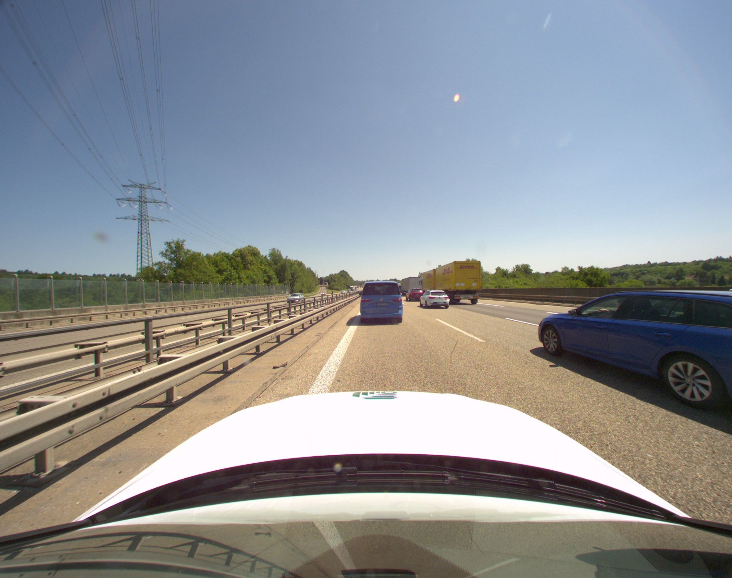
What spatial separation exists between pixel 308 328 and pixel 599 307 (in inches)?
324

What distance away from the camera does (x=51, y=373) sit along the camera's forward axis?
5.68 m

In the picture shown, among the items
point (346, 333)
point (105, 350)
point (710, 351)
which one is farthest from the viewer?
point (346, 333)

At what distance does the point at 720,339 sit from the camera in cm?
315

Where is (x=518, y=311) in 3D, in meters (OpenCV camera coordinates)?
(9.29, 1.50, 17.31)

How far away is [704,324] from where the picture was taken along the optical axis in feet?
11.1

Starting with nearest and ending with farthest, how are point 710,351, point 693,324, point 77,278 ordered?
1. point 710,351
2. point 693,324
3. point 77,278

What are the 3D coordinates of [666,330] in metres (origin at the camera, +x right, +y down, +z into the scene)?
(4.04, 0.58, 3.75)

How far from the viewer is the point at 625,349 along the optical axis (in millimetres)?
4325

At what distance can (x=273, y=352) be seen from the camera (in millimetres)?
6170

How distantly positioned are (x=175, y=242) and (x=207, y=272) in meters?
9.82

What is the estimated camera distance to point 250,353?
19.5 feet

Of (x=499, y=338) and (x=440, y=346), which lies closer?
(x=440, y=346)

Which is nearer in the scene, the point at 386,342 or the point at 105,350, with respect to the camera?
the point at 105,350

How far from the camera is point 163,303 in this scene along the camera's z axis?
31.4 m

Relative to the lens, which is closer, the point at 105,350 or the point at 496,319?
the point at 105,350

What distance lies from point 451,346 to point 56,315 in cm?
2930

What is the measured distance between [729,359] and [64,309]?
33204 mm

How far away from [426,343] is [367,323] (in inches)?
183

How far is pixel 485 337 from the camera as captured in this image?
840 cm

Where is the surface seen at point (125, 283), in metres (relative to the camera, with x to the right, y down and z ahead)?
(-23.96, -0.36, 26.76)

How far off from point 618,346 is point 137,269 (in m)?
84.5

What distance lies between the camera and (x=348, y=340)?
26.5 feet
